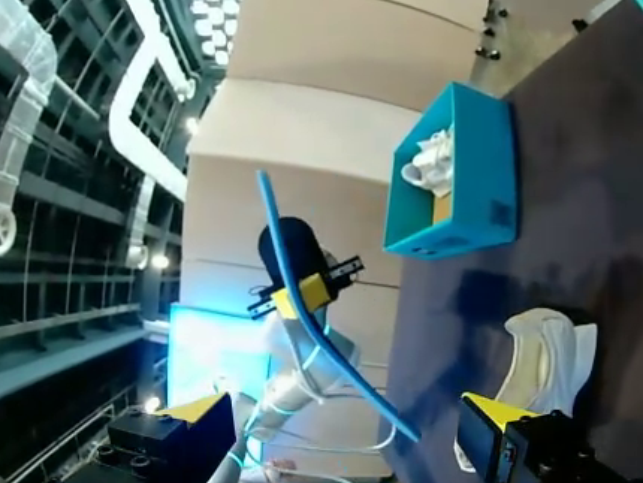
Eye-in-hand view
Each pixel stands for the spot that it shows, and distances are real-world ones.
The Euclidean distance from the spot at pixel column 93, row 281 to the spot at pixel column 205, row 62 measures 4.79m.
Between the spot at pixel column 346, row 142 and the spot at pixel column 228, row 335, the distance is 1.36m.
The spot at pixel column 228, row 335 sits 1.73m from the camera.
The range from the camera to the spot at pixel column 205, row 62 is 5.35m.
